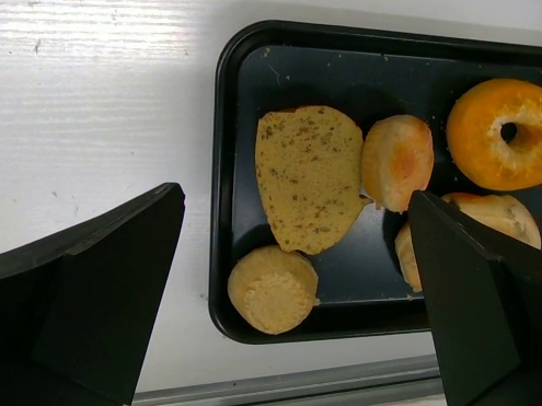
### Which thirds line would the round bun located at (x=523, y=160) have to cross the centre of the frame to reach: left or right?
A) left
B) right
A

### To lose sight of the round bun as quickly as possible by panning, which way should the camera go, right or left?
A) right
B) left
B

